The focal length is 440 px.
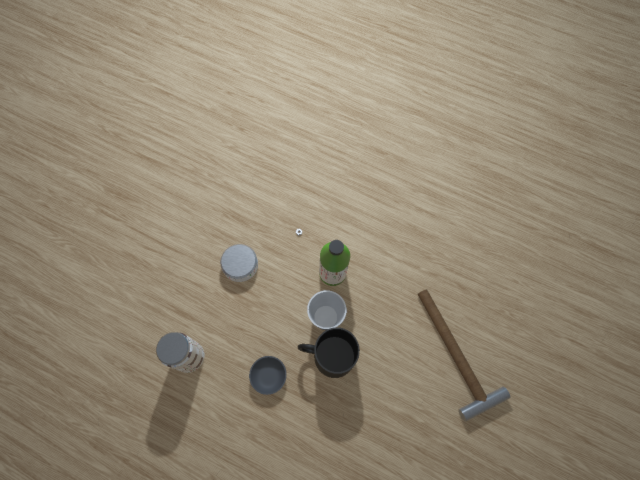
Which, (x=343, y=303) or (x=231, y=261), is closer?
(x=343, y=303)

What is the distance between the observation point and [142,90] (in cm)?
124.4

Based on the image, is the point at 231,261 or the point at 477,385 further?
the point at 231,261

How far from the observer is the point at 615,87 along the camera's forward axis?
1.278m

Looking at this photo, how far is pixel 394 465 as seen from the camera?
901 mm

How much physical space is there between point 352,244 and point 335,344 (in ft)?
0.804

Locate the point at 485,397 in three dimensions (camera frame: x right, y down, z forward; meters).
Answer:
(0.347, 0.331, 0.930)

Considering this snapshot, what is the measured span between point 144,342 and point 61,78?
0.812 metres

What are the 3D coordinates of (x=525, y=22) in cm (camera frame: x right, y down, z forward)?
(63.4, -67.1, 136.8)

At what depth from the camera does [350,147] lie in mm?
1185

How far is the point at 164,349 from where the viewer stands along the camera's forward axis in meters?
0.850

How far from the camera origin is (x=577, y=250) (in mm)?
1085

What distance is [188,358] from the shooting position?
2.832 feet

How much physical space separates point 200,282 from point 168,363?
0.239m

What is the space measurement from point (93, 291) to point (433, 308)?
78.1 cm

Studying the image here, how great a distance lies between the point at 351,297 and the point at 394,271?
0.402 feet

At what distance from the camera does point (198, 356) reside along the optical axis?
3.019ft

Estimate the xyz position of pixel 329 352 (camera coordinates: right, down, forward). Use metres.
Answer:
(0.021, 0.249, 0.979)

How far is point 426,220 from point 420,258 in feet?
0.340

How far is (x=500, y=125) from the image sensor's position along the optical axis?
122.1cm
